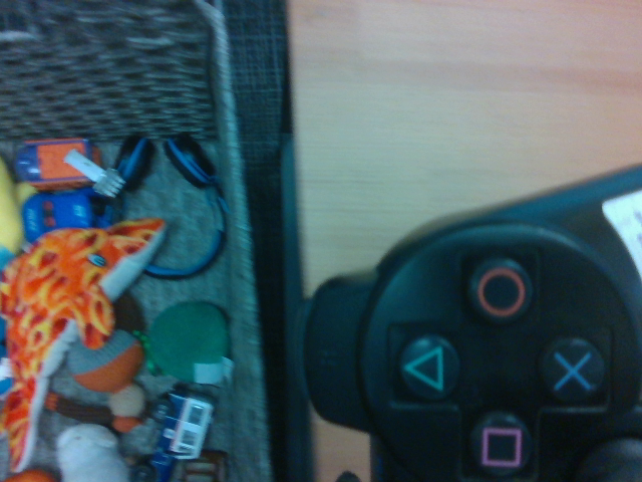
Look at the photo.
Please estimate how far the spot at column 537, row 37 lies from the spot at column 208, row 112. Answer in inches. 16.1 in
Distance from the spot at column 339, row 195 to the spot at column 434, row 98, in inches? 2.8 in
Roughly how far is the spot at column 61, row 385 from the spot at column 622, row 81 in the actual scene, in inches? 25.3 in
